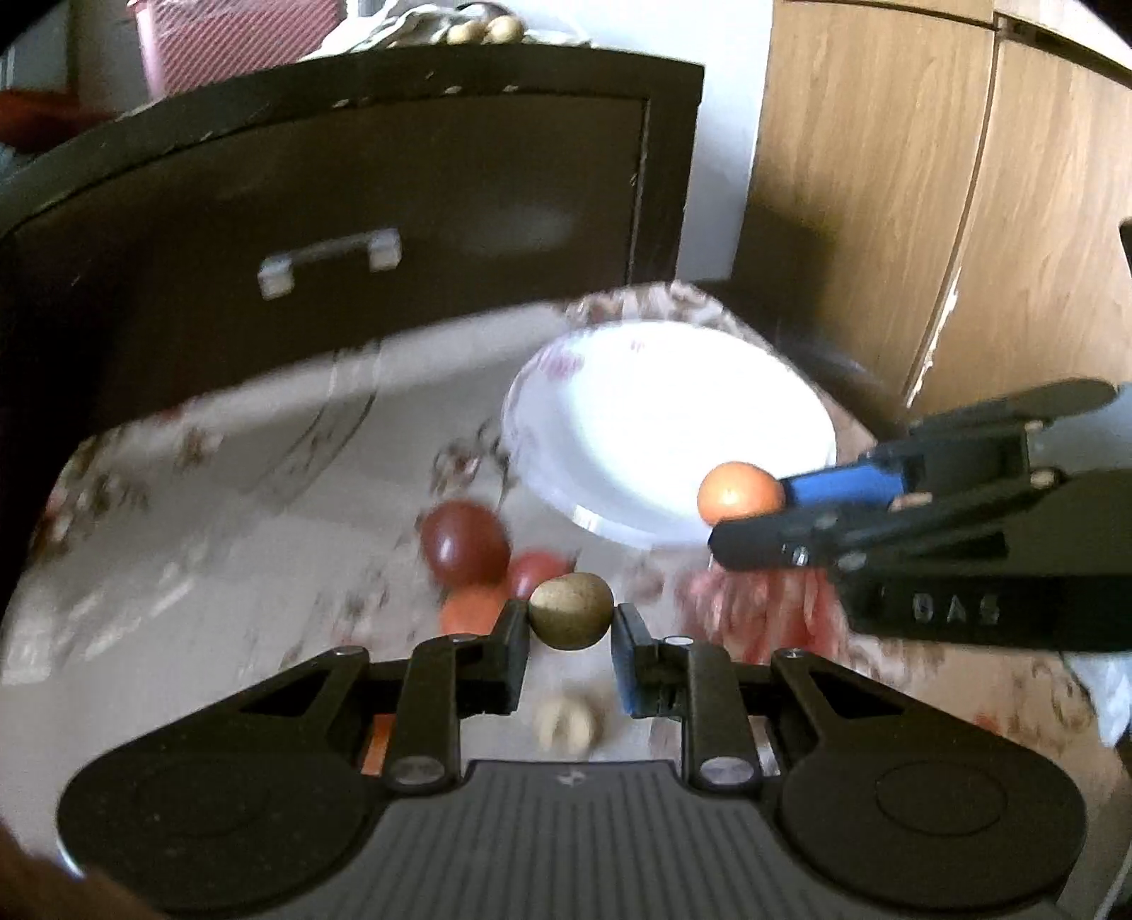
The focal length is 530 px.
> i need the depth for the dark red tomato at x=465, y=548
20.4 cm.
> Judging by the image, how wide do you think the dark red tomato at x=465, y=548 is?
3.6 cm.
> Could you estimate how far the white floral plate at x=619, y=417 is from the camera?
29.5 cm.
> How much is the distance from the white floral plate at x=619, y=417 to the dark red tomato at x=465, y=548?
13.1 cm.
